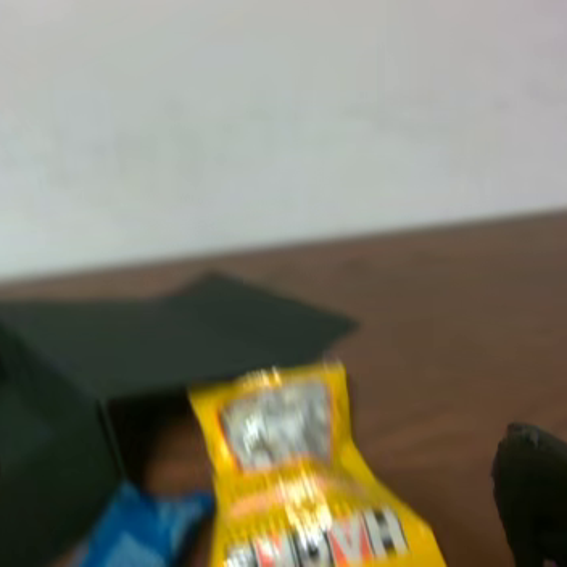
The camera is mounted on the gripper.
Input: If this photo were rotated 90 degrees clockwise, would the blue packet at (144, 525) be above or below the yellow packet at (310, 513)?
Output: above
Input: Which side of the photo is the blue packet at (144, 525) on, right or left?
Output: left
